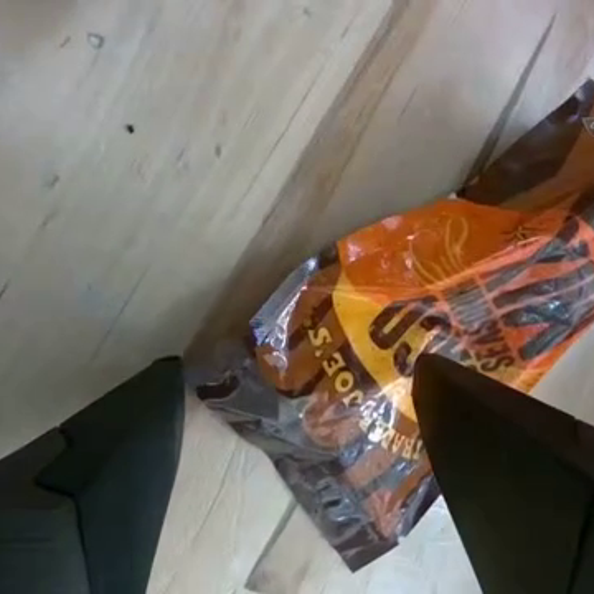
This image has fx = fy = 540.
Query: Estimate the distance from the camera to the packet at <477, 353>.
Result: 4.2 inches
Query: How far do I need to slide sideways to line up with the packet at <477, 353>?
Result: Right 1.3 inches
